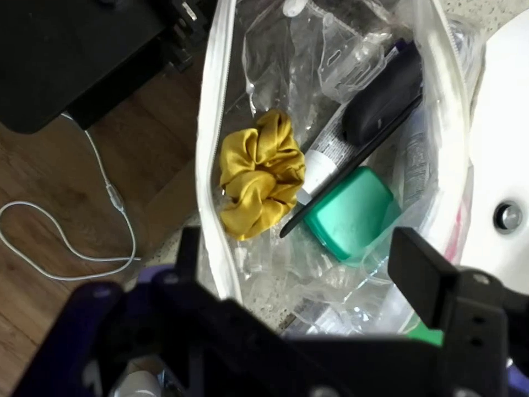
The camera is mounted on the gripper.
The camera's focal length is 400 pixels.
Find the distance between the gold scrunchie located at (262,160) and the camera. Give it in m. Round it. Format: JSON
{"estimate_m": 0.29}
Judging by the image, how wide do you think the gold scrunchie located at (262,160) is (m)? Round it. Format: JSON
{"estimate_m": 0.06}
